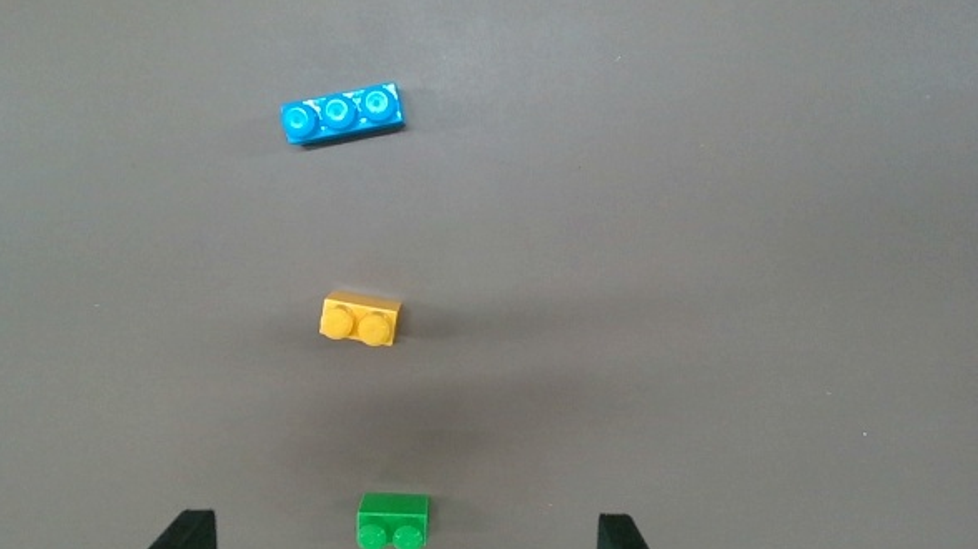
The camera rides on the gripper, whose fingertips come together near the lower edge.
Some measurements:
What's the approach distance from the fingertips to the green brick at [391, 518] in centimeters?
40.2 centimeters ahead.
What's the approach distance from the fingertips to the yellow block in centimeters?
37.7 centimeters ahead.
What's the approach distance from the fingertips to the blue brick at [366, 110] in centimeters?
35.8 centimeters ahead.
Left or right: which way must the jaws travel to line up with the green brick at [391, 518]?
I'd say left.
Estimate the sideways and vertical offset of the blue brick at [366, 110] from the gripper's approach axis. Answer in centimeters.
The sideways and vertical offset from the gripper's axis to the blue brick at [366, 110] is 5.6 centimeters to the left and 16.7 centimeters up.
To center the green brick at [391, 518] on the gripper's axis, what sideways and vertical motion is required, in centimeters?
Go 4.4 centimeters to the left and 18.6 centimeters down.
